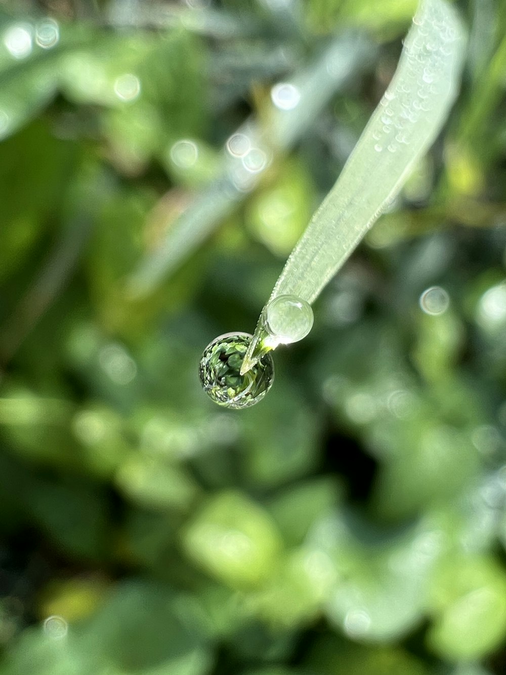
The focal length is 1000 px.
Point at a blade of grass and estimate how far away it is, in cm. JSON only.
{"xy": [261, 144], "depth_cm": 4.8}
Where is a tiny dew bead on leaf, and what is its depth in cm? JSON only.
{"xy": [229, 374], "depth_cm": 2.8}
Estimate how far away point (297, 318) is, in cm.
2.5
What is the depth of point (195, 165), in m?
0.05
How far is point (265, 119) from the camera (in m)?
0.05
